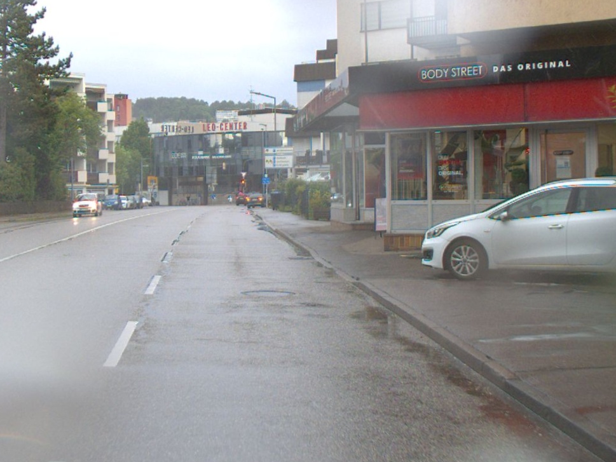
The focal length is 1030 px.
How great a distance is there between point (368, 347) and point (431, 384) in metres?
1.92

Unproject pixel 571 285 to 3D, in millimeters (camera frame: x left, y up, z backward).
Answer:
(-3798, -741, -15196)

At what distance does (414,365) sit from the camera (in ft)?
30.0

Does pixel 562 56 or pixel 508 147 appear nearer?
pixel 562 56

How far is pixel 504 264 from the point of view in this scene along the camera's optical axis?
15.8 m

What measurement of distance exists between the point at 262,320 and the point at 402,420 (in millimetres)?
4999

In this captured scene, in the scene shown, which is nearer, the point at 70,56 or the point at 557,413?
the point at 557,413

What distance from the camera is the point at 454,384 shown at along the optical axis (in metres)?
8.24

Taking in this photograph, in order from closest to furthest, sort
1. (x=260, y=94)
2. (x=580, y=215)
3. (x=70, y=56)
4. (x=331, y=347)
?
(x=331, y=347) → (x=580, y=215) → (x=70, y=56) → (x=260, y=94)

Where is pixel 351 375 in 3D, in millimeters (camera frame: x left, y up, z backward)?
(-355, -1135, -8600)

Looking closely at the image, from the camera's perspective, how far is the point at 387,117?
21.6 metres

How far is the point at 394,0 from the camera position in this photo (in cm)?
5039

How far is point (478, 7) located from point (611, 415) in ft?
48.5

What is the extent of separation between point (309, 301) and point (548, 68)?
8368mm

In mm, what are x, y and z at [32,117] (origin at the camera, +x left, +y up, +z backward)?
(18875, 7426, -69038)

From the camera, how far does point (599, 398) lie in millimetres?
7171

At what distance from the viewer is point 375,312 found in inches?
496

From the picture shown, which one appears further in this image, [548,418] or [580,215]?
[580,215]

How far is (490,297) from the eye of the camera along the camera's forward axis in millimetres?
13428

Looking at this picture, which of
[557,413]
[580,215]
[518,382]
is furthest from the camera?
[580,215]

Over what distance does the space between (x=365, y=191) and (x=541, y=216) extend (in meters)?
15.3

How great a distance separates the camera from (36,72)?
222 ft

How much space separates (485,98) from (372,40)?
3105cm
